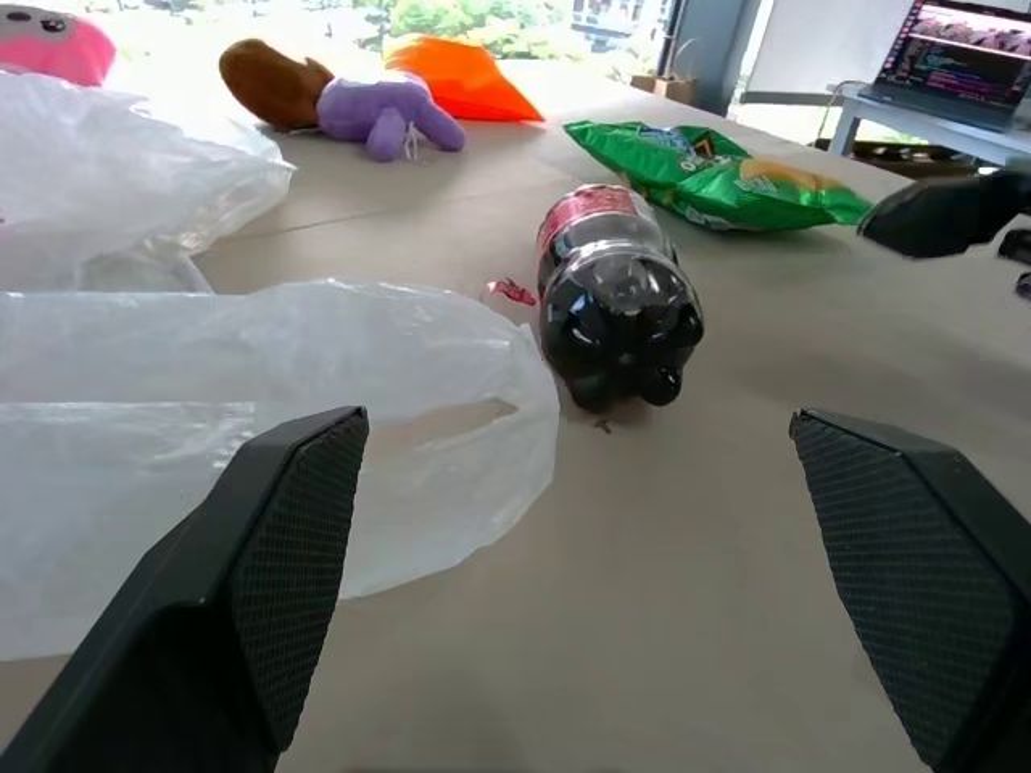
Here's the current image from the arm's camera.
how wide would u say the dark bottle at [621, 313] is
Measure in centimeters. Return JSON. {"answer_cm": 5.6}
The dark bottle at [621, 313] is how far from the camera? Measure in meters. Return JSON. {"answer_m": 0.223}
